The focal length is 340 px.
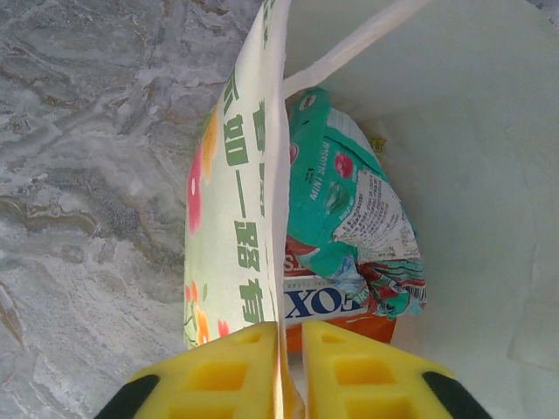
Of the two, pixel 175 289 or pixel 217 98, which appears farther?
pixel 217 98

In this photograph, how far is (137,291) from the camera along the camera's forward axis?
303 mm

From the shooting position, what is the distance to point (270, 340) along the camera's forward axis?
0.252 ft

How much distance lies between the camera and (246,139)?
11.6 centimetres

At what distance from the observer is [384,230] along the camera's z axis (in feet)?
0.547

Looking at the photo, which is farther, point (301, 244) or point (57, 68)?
point (57, 68)

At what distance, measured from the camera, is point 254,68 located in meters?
0.108

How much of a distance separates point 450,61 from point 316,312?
162 millimetres

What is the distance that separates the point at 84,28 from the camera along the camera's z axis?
1.006 ft

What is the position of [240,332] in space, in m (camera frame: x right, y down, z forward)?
(-0.010, 0.029, 0.082)

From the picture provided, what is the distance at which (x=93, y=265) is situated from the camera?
0.962 feet

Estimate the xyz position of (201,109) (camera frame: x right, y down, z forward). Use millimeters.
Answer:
(-81, -99, 338)

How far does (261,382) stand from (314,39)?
0.510ft

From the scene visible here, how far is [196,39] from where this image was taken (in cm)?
34.2

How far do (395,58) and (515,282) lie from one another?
146 mm

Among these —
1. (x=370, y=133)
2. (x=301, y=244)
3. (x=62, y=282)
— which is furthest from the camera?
(x=62, y=282)

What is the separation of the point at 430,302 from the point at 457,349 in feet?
0.117

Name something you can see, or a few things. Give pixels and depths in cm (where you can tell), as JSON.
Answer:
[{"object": "paper bag", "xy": [234, 218]}, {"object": "teal packet", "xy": [336, 196], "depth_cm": 15.6}]
